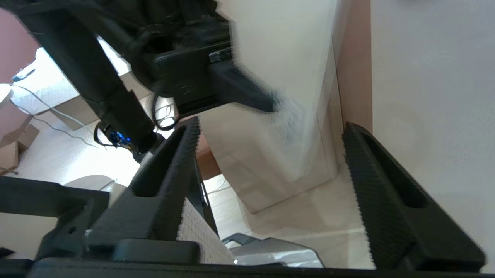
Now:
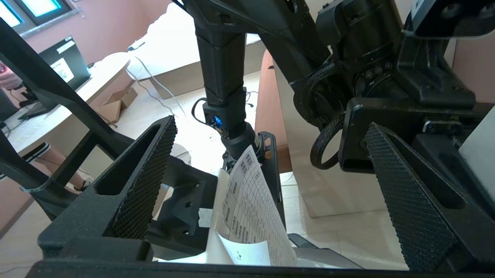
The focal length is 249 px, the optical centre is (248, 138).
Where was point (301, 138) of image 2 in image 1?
[221, 138]
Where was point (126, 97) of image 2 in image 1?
[24, 136]
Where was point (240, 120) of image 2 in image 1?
[147, 131]
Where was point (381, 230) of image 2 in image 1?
[314, 207]
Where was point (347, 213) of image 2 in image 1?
[283, 200]
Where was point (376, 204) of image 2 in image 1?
[306, 185]
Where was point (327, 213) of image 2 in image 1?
[265, 205]
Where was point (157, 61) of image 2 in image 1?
[54, 89]
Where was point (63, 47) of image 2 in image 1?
out of view
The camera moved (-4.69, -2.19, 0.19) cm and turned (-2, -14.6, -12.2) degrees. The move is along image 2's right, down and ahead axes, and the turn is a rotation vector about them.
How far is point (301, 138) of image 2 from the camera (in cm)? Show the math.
Same point in image 1: (221, 138)
Lens distortion: small
Corrected for the turn = (221, 138) rotated by (2, 14.6, 12.2) degrees = (286, 130)
Disparity in x = 286 - 301 = -15 px
Pixels from centre = 286 - 248 = 38 px
Depth = (focal length * move right - pixels from centre * move ahead) / disparity = (249 * (-4.69) - 38 * 0.19) / (-15) = (-1167.81 - 7.22) / (-15) = -1175.03 / (-15) = 78.3 cm
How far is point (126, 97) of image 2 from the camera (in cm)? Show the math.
Same point in image 1: (24, 136)
Lens distortion: small
Corrected for the turn = (24, 136) rotated by (2, 14.6, 12.2) degrees = (123, 95)
Disparity in x = 123 - 126 = -3 px, too small to triangulate
Depth ~ 292.8 cm
